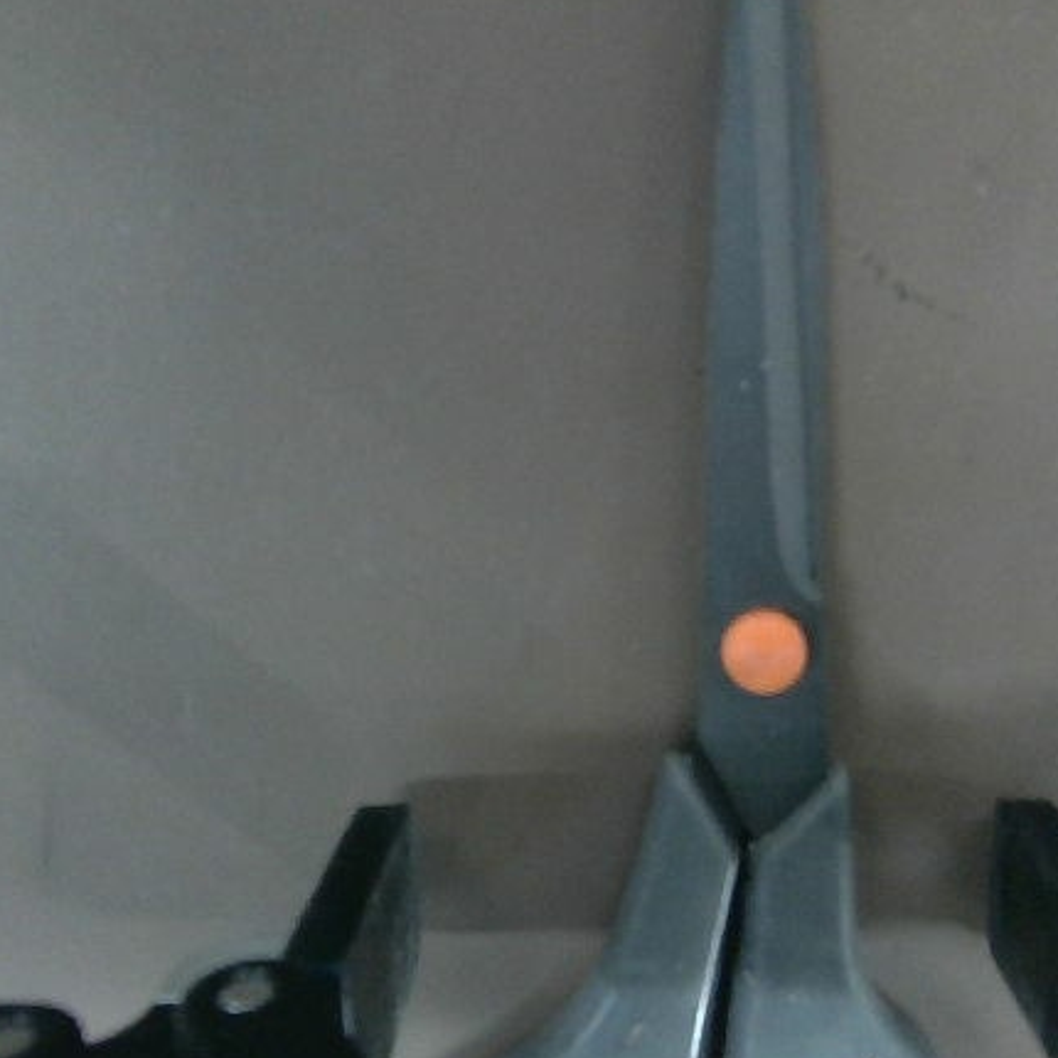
What's the actual width across the orange pivot at (763, 648), in meters? Answer: 0.010 metres
